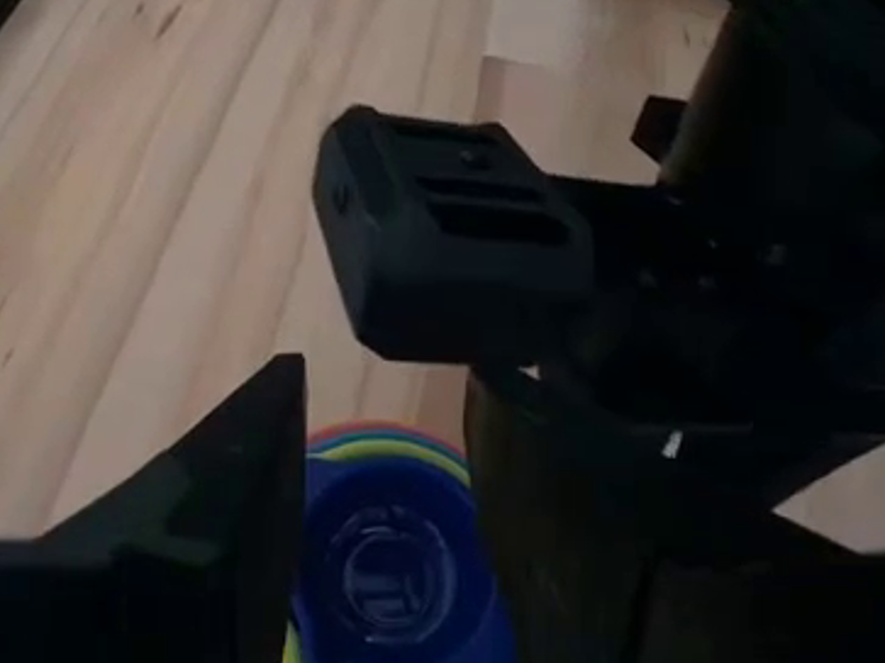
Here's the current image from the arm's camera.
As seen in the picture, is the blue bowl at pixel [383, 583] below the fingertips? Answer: yep
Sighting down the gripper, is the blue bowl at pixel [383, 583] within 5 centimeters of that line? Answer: nope
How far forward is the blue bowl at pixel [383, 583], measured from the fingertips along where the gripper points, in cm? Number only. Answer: 6.6
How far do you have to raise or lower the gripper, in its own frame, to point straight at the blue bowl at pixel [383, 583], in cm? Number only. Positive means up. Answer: -9.2
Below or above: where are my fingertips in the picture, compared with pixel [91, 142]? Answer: below
